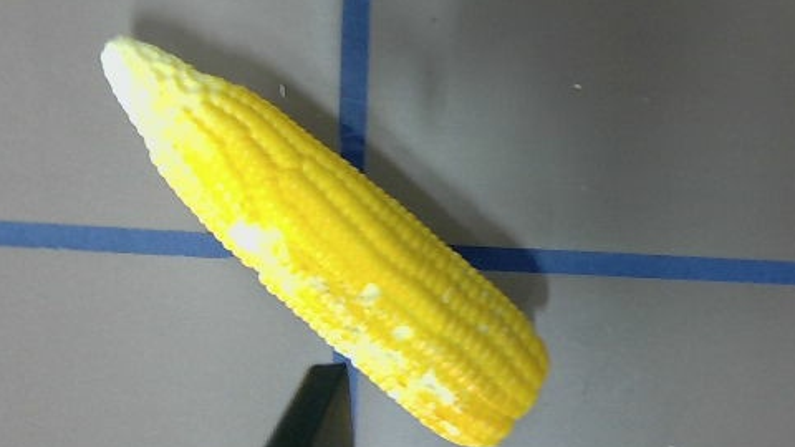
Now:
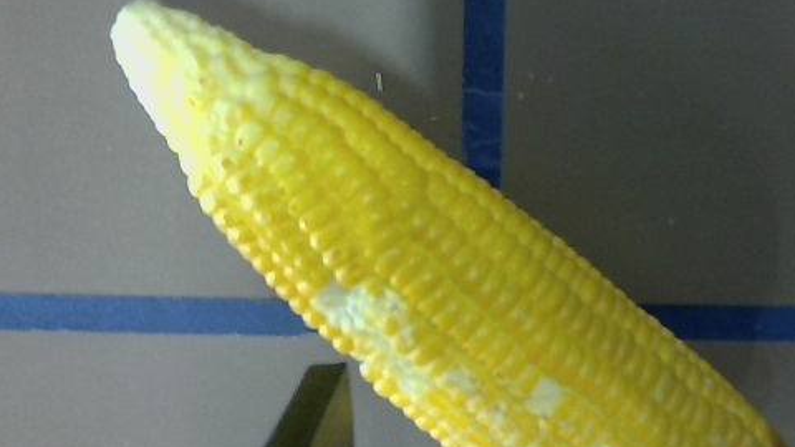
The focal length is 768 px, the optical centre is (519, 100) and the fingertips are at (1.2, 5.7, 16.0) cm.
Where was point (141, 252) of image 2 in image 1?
[118, 198]
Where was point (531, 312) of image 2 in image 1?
[364, 244]
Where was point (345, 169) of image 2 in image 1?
[249, 152]
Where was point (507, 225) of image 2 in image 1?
[356, 191]
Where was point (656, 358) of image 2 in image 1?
[448, 277]
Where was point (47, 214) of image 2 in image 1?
[53, 170]
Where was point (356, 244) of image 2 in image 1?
[254, 199]
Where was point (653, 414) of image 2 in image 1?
[440, 310]
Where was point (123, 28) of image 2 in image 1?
[108, 54]
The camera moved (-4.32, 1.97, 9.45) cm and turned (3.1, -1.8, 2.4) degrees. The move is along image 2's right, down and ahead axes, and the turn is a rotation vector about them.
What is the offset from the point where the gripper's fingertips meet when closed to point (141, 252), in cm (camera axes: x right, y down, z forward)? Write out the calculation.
Match in image 1: (118, 198)
Lens distortion: small
With the camera's turn undone = (118, 198) rotated by (-3.1, 1.8, -2.4) degrees = (150, 255)
Shift in x = 150 − 141 = 9 px, too small to triangulate
Depth ≈ 19.8 cm
Right of the camera = (x − centre x) × depth / focal length = (141 − 519) × 19.8 / 768 = -9.7 cm
Down from the camera = (y − centre y) × depth / focal length = (252 − 100) × 19.8 / 768 = 3.9 cm
From the fingertips = (right, down, depth) − fingertips = (-9.7, 3.9, 19.8) − (1.2, 5.7, 16.0) = (-10.9, -1.8, 3.8) cm
Would the fingertips close on that exact spot? no
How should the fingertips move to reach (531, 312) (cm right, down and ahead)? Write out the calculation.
Match in image 1: (364, 244)
Lens distortion: small
With the camera's turn undone = (364, 244) rotated by (-3.1, 1.8, -2.4) degrees = (394, 292)
Shift in x = 394 − 531 = -137 px
Pixels from centre = 394 − 519 = -125 px
Depth = (focal length × move right − pixels from centre × move ahead) / shift = (768 × (-4.32) − (-125) × 9.45) / (-137) = (-3317.76 − (-1181.25)) / (-137) = -2136.51 / (-137) = 15.6 cm
Right of the camera = (x − centre x) × depth / focal length = (531 − 519) × 15.6 / 768 = 0.2 cm
Down from the camera = (y − centre y) × depth / focal length = (312 − 100) × 15.6 / 768 = 4.3 cm
From the fingertips = (right, down, depth) − fingertips = (0.2, 4.3, 15.6) − (1.2, 5.7, 16.0) = (-1.0, -1.4, -0.4) cm
Would the fingertips close on that exact spot? maybe
